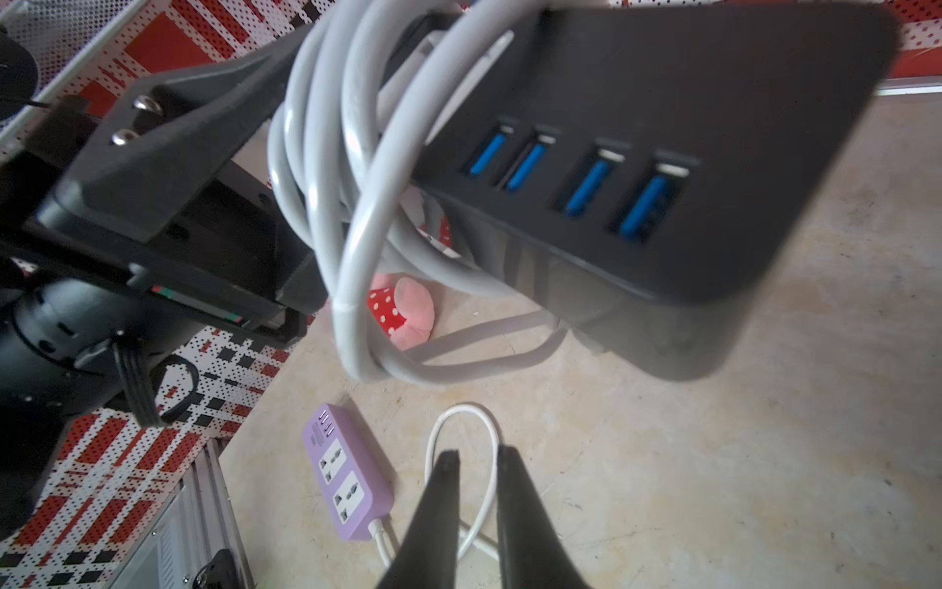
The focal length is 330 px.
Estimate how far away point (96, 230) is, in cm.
9.6
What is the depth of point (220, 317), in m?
0.136
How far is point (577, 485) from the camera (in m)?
0.272
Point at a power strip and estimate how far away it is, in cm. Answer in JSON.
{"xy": [354, 487], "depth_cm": 34.3}
